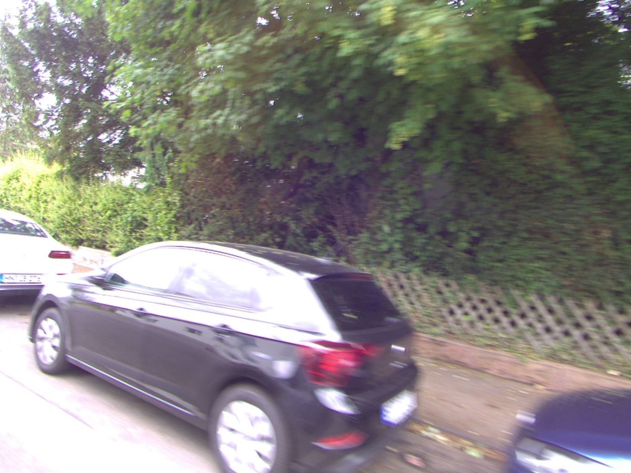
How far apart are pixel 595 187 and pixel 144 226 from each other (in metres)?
8.56

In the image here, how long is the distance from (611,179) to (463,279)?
2.07m

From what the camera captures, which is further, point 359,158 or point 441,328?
point 359,158

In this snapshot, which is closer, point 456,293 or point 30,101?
point 456,293

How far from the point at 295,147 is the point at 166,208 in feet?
11.6

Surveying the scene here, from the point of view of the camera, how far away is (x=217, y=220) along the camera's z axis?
781 centimetres

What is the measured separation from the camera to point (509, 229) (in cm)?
497

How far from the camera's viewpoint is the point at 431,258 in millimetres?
5723

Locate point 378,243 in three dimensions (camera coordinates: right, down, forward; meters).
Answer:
(0.98, 0.10, 6.06)

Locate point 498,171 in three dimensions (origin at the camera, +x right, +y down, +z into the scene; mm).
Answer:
(2344, -800, 4961)

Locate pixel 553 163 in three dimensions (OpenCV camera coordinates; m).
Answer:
(2.81, -0.82, 4.57)

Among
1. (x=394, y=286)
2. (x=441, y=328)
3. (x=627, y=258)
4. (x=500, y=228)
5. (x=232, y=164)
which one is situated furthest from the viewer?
(x=232, y=164)

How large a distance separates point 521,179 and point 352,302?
2.97 meters

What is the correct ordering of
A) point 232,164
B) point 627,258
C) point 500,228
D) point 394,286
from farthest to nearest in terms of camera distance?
point 232,164 → point 394,286 → point 500,228 → point 627,258

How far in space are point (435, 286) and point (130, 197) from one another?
730 cm

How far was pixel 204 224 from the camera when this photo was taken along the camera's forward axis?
27.1ft

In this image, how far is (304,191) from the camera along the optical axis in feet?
22.4

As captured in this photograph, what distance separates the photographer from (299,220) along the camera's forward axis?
7.09 meters

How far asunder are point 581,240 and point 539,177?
88cm

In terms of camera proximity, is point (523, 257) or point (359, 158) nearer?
point (523, 257)

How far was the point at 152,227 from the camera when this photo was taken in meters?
8.63

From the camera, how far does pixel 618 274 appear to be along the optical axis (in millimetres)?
4501

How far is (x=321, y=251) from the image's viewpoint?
6.65 metres
